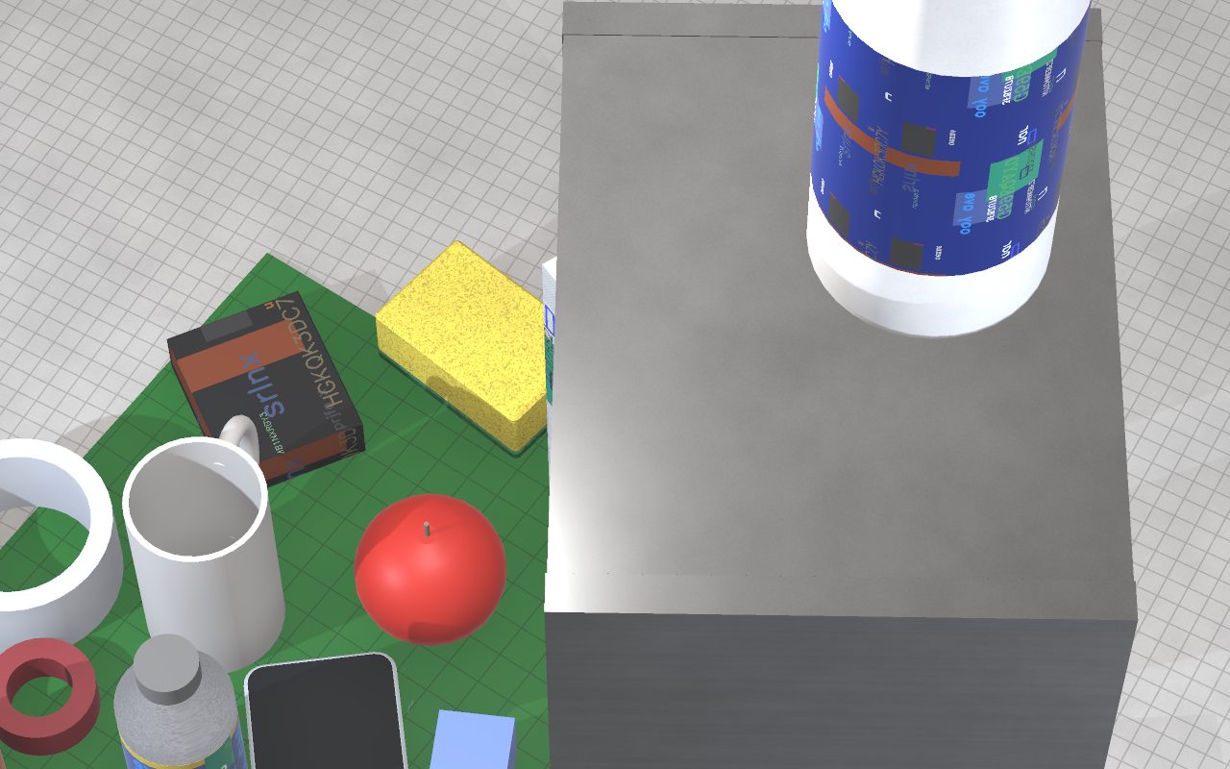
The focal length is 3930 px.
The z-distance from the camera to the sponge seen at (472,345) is 1.97 m.
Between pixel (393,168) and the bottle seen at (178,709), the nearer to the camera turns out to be the bottle seen at (178,709).
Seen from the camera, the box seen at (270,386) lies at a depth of 1.98 m.
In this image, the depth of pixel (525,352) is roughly 1.97 m.
